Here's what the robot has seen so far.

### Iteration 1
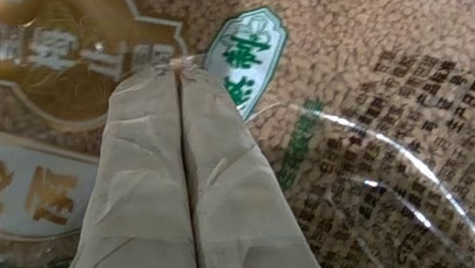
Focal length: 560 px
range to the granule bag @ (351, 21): 149mm.
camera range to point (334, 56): 153mm.
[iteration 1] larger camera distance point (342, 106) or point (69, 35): Point (342, 106).

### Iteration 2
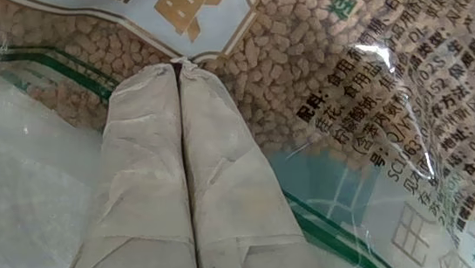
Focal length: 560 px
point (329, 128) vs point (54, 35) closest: Point (54, 35).
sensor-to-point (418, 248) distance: 163mm.
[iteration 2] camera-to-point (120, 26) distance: 129mm.
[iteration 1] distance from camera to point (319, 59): 154mm.
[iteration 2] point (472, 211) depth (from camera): 163mm.
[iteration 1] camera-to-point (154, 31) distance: 143mm.
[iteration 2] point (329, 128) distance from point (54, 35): 72mm.
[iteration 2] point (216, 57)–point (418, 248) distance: 76mm.
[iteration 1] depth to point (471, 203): 163mm.
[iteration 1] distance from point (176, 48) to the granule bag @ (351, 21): 45mm.
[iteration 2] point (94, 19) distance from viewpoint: 126mm.
